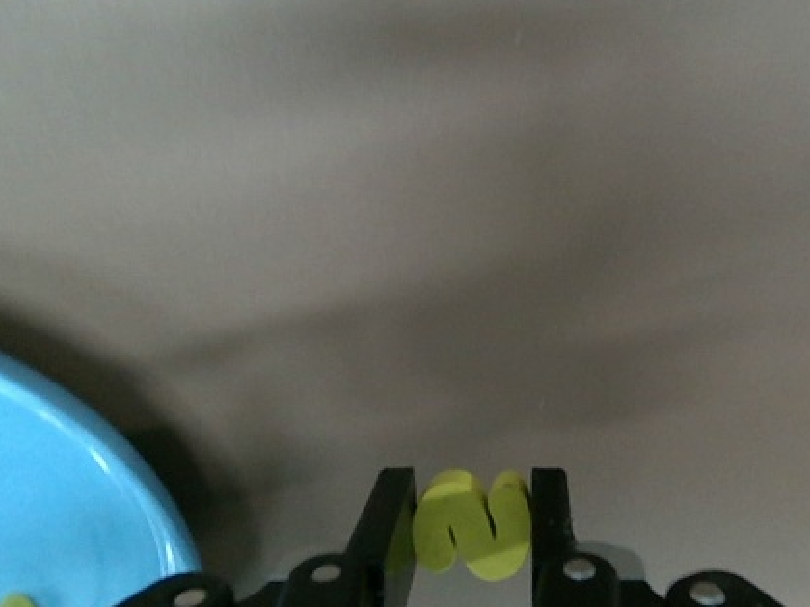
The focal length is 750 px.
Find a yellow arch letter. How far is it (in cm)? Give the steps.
Pixel: (458, 523)
Endpoints: (471, 475), (471, 571)
Apparent size = 571 - 475 = 96 px
Physical size ≈ 1.9 cm
Distance from the camera = focal length × physical size / apparent size = 750 × 1.9 / 96 = 14.8 cm
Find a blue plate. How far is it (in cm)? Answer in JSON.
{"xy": [24, 498], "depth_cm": 21.3}
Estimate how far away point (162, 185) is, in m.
0.19
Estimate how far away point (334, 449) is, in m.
0.22
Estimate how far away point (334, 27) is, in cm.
18.0
